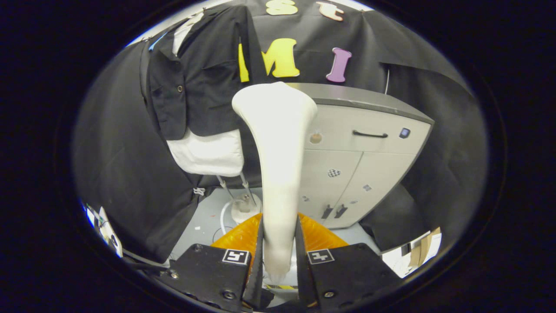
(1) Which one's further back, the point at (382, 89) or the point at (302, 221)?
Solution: the point at (382, 89)
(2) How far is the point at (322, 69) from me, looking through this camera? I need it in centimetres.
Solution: approx. 54.2 cm
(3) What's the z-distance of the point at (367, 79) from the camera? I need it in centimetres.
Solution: approx. 55.1 cm
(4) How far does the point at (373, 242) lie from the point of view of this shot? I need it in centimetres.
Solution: approx. 47.7 cm
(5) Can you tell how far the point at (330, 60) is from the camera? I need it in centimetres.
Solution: approx. 50.2 cm
